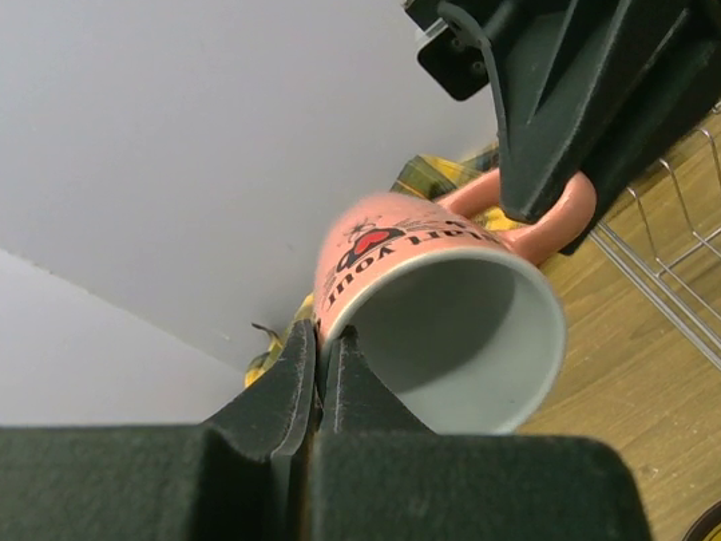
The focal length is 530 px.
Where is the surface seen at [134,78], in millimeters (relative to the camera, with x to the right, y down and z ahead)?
(-242, -205, 552)

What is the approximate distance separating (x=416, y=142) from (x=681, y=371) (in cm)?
39.1

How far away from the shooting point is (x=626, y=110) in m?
0.157

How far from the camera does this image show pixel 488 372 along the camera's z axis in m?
0.163

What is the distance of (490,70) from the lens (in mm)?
185

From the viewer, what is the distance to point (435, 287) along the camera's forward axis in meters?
0.180

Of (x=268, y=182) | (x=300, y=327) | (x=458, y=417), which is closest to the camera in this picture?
(x=300, y=327)

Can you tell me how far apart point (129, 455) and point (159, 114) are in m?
0.613

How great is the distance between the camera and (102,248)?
0.653 m

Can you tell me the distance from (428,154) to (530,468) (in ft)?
2.124

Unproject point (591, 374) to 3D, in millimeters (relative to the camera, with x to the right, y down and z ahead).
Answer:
(187, 84, 424)

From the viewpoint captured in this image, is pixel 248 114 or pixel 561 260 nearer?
pixel 561 260

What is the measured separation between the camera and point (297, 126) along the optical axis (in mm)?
613

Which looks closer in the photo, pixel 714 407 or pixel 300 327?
pixel 300 327

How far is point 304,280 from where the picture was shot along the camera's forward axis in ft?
2.405

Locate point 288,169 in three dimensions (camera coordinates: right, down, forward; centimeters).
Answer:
(-8.9, -12.4, 64.1)

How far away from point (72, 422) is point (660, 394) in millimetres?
541

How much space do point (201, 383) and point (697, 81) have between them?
0.675 m

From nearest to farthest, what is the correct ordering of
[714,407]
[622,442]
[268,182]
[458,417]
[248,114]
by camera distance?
[458,417], [714,407], [622,442], [248,114], [268,182]

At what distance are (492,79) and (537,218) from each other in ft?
0.200

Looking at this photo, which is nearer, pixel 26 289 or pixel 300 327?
pixel 300 327

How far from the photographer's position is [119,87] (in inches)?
21.88

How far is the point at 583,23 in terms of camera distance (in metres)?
0.158
